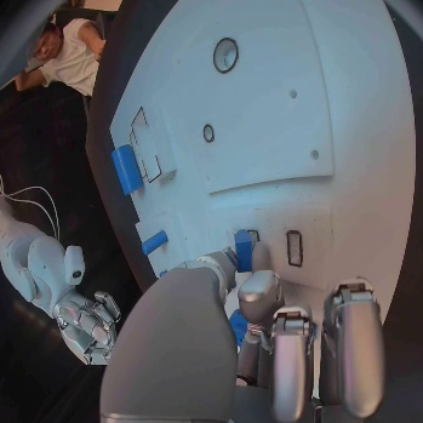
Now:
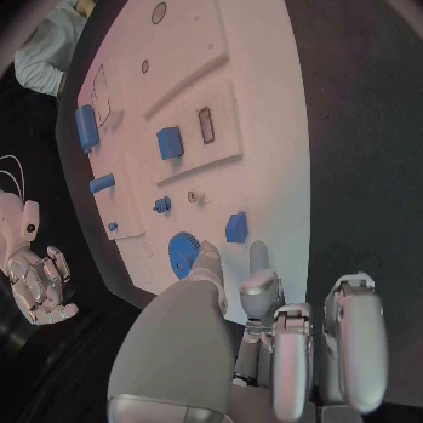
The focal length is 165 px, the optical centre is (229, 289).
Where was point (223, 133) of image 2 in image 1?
[312, 266]
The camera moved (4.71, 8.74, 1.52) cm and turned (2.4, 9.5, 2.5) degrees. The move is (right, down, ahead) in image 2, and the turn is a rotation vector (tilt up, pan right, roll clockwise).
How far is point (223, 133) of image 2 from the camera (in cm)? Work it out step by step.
Same point in image 1: (312, 266)
Lens distortion: too large to triangulate
Depth by eye ≈ 10.8 cm
